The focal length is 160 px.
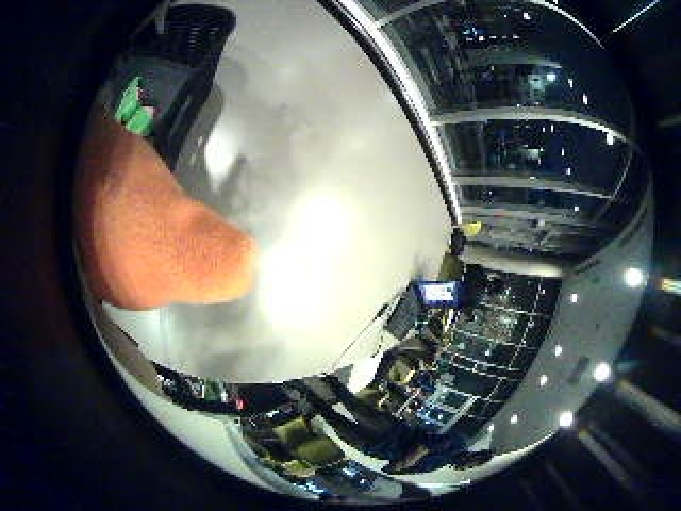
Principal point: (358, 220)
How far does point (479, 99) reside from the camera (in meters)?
2.190

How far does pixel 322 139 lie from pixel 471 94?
364.8cm

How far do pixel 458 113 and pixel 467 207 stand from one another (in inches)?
86.57

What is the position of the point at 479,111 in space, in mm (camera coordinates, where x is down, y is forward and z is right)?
(-1082, 1220, 1269)

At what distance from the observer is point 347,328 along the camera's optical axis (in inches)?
16.86

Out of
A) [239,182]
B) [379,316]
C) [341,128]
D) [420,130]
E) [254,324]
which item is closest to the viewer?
[239,182]

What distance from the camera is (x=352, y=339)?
0.447m

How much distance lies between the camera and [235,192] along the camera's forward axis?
206mm

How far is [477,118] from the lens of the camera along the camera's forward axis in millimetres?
1283

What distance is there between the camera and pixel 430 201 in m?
0.777

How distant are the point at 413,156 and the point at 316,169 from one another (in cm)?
43.9

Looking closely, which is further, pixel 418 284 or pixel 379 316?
pixel 418 284

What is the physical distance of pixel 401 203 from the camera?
22.02 inches

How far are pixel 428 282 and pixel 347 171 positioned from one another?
620 mm

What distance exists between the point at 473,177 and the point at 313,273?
2.772m

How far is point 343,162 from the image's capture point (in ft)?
1.169

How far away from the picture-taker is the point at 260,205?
0.239m

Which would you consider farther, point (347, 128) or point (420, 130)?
point (420, 130)

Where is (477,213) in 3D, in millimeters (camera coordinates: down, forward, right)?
(-8, 2932, 2540)

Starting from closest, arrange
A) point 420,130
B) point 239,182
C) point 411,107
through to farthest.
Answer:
point 239,182 < point 411,107 < point 420,130

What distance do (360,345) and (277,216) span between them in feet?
1.830

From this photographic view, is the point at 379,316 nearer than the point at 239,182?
No

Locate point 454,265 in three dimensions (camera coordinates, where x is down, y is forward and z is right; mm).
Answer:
(452, 1252, 844)
